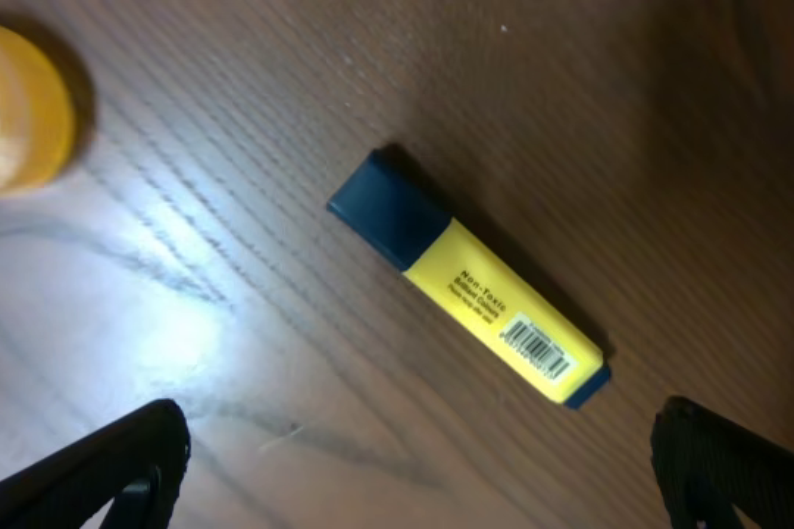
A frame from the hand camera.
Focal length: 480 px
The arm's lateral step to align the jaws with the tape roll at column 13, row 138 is 12 centimetres to the left.
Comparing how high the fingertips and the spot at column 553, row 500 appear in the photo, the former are higher.
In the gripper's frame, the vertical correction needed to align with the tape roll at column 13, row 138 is 5 centimetres up.
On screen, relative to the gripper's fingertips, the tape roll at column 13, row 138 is higher.
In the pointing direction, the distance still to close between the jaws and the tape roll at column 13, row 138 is 7 centimetres.
